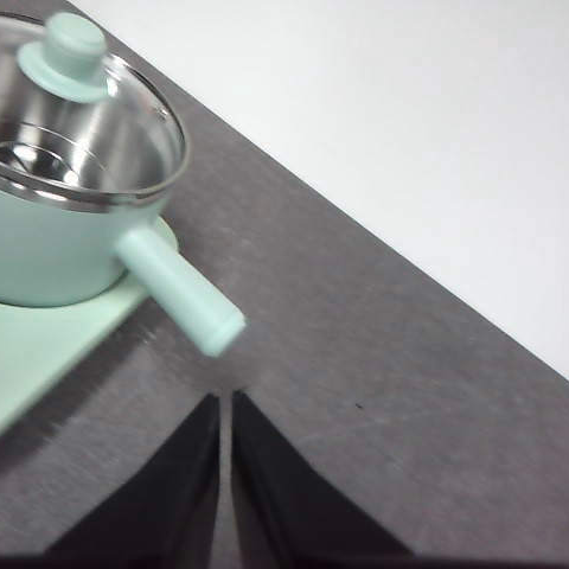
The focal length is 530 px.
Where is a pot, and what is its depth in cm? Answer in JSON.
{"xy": [38, 154], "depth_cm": 35.1}
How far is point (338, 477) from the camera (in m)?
0.414
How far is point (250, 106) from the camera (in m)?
0.705
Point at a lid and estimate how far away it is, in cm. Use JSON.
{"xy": [45, 117], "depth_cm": 33.6}
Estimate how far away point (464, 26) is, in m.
0.573
